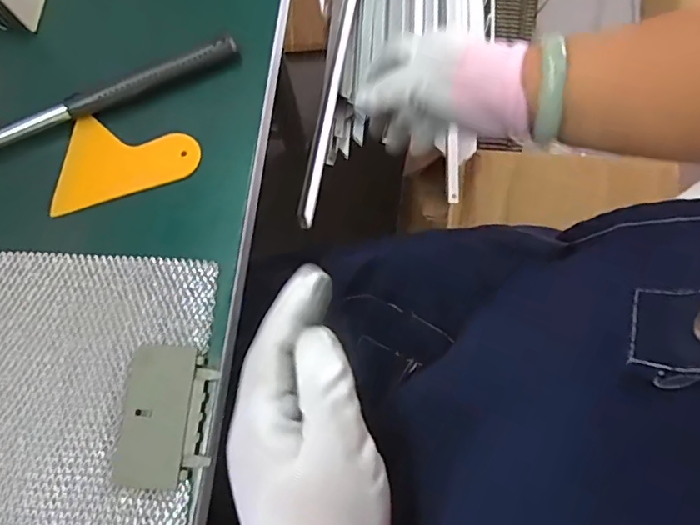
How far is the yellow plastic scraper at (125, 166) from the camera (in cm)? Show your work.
Opposite edges: (53, 193), (201, 148)
True span ≈ 11.6 cm
Apparent span = sqrt((201 - 53)^2 + (193 - 148)^2) = 155 px
Focal length ≈ 540 px
Distance = focal length * true span / apparent span = 540 * 11.6 / 155 = 40.4 cm
